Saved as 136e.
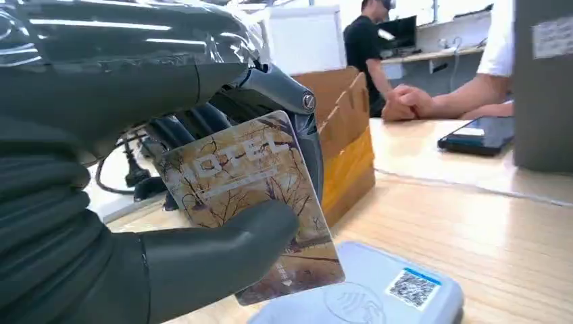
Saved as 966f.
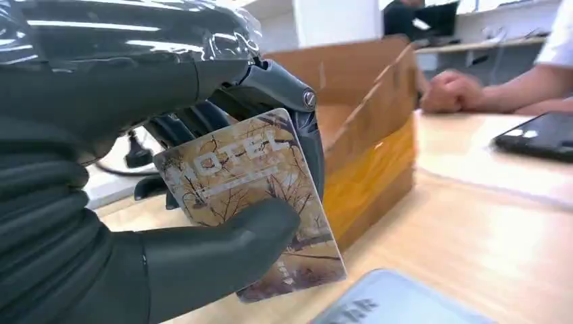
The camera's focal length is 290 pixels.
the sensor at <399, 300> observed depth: 13 cm
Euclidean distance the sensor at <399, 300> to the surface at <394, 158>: 13 cm
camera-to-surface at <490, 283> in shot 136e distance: 19 cm
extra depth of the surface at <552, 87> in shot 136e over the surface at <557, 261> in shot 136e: 6 cm
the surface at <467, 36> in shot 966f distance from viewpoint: 237 cm
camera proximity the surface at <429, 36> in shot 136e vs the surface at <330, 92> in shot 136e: the surface at <330, 92> in shot 136e
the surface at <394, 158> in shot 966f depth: 23 cm
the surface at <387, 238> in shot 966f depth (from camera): 22 cm
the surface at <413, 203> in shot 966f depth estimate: 26 cm
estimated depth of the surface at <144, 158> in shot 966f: 37 cm
